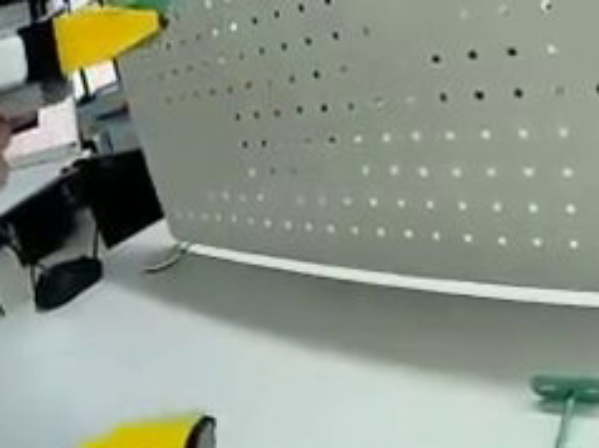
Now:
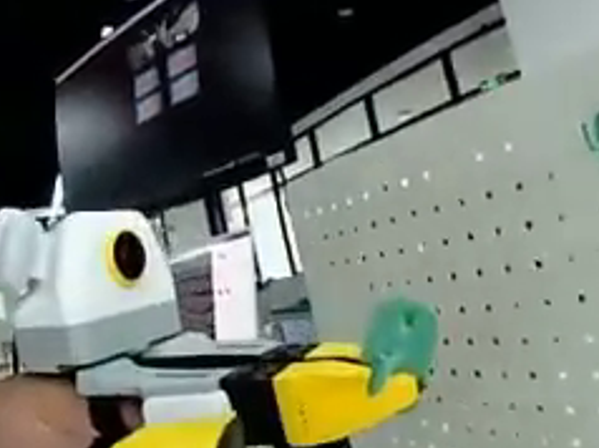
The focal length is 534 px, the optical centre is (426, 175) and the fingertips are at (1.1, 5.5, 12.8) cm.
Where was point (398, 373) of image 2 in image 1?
[145, 9]
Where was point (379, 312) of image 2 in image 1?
out of view
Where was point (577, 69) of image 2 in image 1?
out of view
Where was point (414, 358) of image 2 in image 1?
out of view
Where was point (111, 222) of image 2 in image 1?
out of view
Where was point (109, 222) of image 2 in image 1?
out of view
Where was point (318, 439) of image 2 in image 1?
[82, 63]
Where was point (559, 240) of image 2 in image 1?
out of view
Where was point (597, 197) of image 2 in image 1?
out of view
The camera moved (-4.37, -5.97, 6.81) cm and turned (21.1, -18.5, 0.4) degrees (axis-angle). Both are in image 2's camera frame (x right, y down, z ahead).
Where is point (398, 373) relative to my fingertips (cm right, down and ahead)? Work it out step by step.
Match in image 1: (145, 9)
Lens distortion: too large to triangulate
Estimated depth ≈ 17.4 cm
Right of the camera ≈ -1.0 cm
Down from the camera ≈ 6.8 cm
Offset = (right, down, depth) - fingertips = (-1.0, 6.8, 17.4) - (1.1, 5.5, 12.8) = (-2.1, 1.3, 4.6) cm
Is that point where the fingertips would close? no
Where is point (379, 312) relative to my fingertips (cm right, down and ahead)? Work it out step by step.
Match in image 1: out of view, so can't triangulate
Estimated depth ≈ 18.9 cm
Right of the camera ≈ -1.7 cm
Down from the camera ≈ 5.0 cm
Offset = (right, down, depth) - fingertips = (-1.7, 5.0, 18.9) - (1.1, 5.5, 12.8) = (-2.8, -0.5, 6.1) cm
Is that point where the fingertips would close? no
